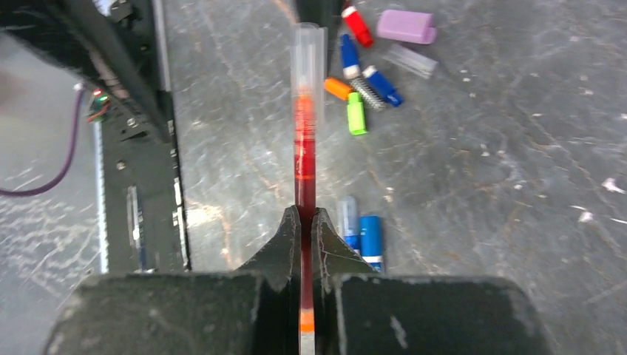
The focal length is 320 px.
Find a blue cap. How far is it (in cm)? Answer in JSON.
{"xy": [386, 90], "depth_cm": 26.0}
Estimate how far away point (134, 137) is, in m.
0.377
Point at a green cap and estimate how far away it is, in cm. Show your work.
Position in the image: (358, 129)
Edges: (352, 92), (358, 135)
Apparent size = √((358 − 352)² + (135 − 92)²) = 43 px
True size ≈ 3.7 cm
Depth = focal length × true size ÷ apparent size = 320 × 3.7 ÷ 43 = 27.5 cm
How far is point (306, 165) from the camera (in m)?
0.140
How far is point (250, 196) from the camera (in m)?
0.309
